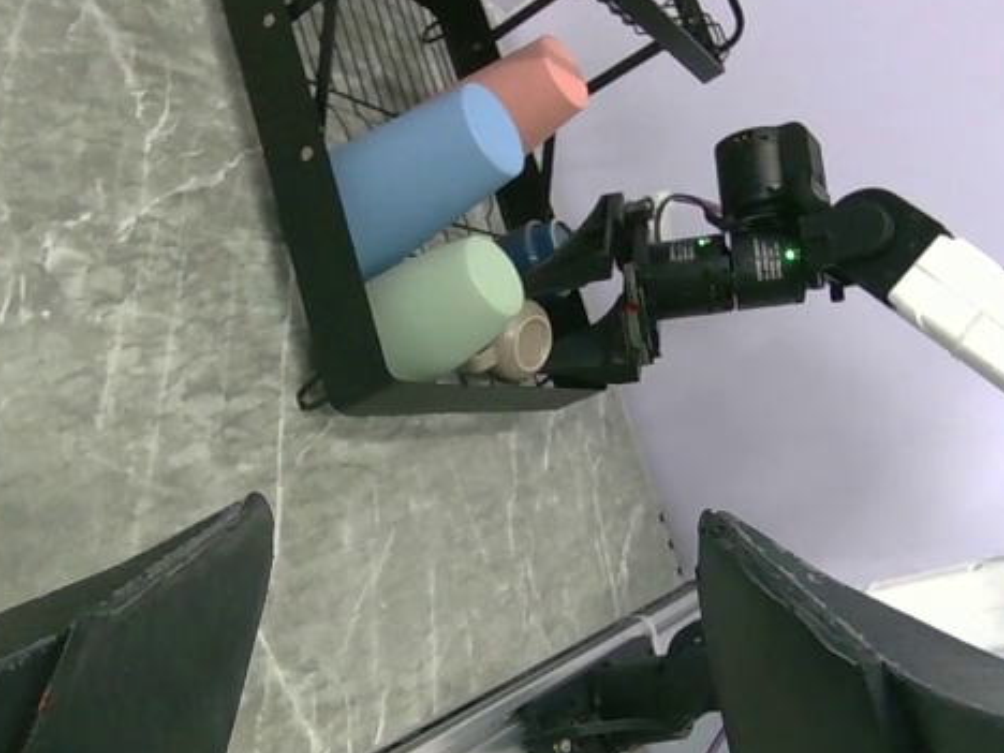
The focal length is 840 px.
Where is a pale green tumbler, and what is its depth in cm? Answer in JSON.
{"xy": [440, 305], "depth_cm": 47.9}
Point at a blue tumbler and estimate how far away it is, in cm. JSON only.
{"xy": [425, 166], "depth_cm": 49.2}
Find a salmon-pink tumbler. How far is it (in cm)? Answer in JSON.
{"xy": [535, 80], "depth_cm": 61.4}
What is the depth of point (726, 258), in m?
0.574
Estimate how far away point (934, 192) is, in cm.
78.1
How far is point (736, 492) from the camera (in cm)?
89.5
